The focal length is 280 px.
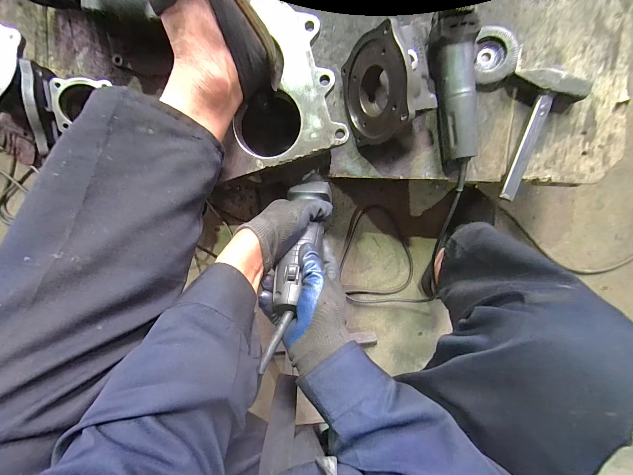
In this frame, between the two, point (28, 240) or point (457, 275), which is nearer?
point (28, 240)

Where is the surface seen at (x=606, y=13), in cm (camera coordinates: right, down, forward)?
(51.5, -39.8, 50.0)

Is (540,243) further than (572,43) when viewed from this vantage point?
Yes

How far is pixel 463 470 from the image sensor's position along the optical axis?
227 mm

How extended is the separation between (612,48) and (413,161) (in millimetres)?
399

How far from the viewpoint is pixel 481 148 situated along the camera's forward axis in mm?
522

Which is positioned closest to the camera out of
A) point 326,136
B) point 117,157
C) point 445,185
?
point 117,157

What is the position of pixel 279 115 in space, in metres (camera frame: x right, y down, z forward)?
(-0.071, -0.236, 0.543)

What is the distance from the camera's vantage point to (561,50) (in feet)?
1.661

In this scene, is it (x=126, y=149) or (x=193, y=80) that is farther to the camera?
(x=193, y=80)

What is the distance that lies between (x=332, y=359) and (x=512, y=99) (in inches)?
22.07

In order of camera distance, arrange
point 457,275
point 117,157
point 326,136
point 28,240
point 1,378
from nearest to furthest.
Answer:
point 1,378 → point 28,240 → point 117,157 → point 326,136 → point 457,275

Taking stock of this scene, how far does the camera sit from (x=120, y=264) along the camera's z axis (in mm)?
235

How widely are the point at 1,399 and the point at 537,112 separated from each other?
733 millimetres

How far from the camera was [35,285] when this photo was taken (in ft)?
0.670

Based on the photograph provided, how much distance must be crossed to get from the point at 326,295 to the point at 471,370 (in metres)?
0.147

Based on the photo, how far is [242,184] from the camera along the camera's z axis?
68.1cm

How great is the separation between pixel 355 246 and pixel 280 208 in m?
0.364

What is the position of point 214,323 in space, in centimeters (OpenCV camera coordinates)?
(-8.8, 7.4, 24.1)

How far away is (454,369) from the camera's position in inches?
10.51

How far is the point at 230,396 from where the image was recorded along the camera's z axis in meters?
0.208

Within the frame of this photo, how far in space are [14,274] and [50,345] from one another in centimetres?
6.0

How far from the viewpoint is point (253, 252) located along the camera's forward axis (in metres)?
0.304
